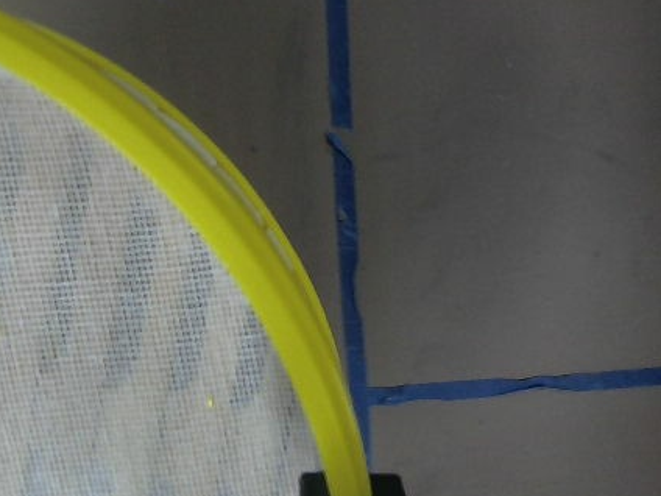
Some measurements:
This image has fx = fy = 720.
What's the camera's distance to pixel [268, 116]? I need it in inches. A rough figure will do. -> 13 inches from the camera.
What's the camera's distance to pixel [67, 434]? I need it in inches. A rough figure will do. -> 7 inches from the camera.
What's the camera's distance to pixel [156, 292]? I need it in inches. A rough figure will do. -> 7 inches from the camera.
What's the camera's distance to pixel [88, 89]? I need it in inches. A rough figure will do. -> 5 inches from the camera.
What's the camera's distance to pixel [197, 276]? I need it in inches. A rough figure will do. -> 7 inches from the camera.
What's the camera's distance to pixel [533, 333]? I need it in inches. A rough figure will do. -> 14 inches from the camera.
